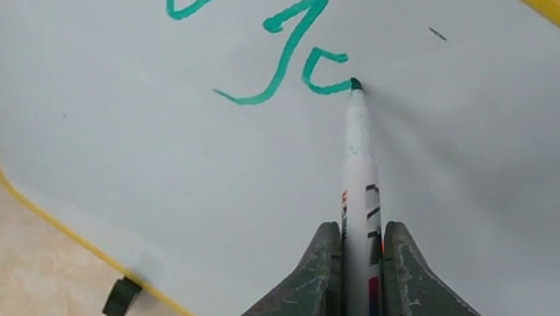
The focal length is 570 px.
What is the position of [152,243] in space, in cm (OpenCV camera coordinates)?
(-6.5, 4.5, 32.0)

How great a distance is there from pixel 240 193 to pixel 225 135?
31 mm

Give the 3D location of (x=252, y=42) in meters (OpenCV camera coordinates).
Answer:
(-0.008, -0.039, 0.196)

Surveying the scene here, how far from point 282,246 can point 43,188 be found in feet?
0.50

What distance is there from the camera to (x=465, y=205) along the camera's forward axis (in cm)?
18.8

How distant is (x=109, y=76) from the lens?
25.0cm

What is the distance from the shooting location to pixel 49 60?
264 millimetres

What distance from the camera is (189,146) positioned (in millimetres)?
249

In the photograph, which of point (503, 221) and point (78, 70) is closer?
point (503, 221)

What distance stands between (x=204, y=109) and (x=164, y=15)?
3.8 centimetres

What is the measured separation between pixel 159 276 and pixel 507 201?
8.77 inches

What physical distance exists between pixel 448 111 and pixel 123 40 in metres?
0.13

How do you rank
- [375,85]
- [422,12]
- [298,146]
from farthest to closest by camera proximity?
[298,146]
[375,85]
[422,12]

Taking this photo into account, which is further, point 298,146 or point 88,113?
point 88,113

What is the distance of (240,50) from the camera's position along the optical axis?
0.660ft

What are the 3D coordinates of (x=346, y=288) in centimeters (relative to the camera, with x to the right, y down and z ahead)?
(1.1, 2.1, 9.3)

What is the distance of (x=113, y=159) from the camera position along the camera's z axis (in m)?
0.29

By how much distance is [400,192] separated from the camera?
201 mm

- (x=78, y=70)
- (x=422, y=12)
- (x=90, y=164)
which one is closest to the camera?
(x=422, y=12)

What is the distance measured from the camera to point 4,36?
27.1cm

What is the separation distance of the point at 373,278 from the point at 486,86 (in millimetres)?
81

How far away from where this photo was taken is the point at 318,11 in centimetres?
17.4

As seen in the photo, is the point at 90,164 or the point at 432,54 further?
the point at 90,164
